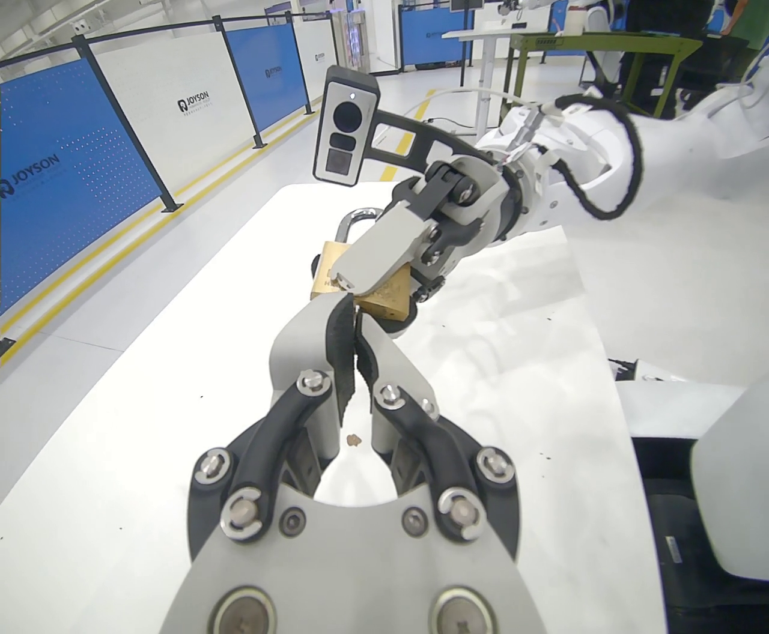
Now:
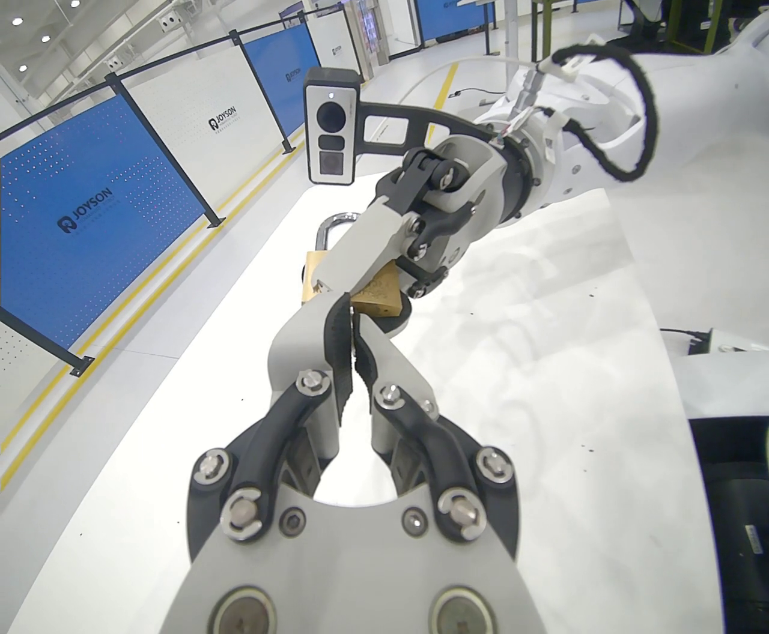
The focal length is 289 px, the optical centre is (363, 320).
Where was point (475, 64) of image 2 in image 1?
[450, 96]
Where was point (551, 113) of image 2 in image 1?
[545, 150]
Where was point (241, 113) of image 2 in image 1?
[213, 100]
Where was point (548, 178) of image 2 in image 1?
[533, 208]
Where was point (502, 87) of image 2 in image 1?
[471, 122]
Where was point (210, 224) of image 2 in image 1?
[165, 209]
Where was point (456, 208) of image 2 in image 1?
[468, 222]
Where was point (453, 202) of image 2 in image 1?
[465, 216]
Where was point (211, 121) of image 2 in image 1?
[181, 102]
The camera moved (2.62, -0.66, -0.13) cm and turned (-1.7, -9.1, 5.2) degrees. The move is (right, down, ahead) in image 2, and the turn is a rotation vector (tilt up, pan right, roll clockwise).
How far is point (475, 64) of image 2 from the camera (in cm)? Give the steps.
Same point in image 1: (450, 96)
Lens distortion: too large to triangulate
Depth ≈ 328.8 cm
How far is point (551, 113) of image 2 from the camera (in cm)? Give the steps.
Same point in image 1: (545, 150)
Lens distortion: too large to triangulate
Depth ≈ 16.5 cm
